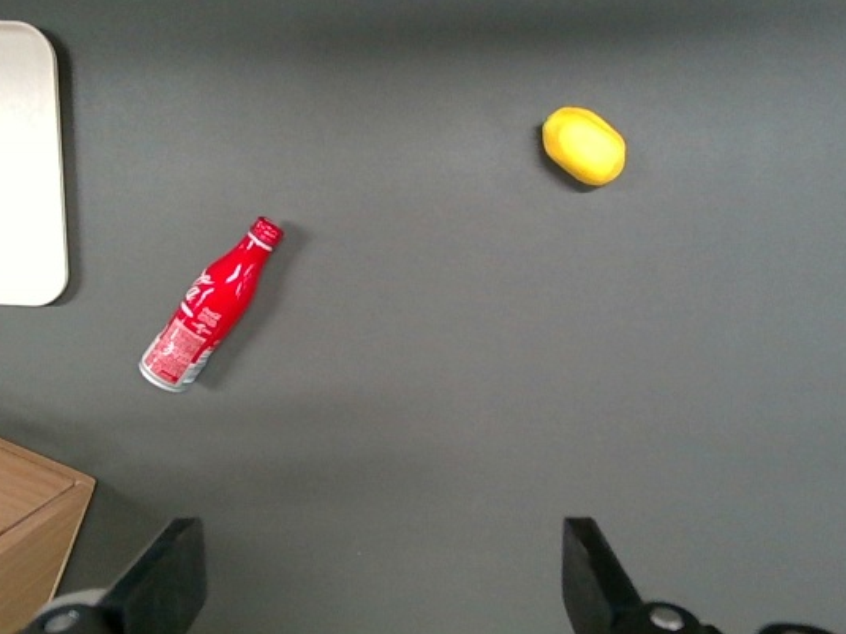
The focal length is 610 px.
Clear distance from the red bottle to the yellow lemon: 250mm
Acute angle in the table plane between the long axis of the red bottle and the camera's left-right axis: 52°
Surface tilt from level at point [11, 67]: 0°
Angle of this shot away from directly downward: 9°
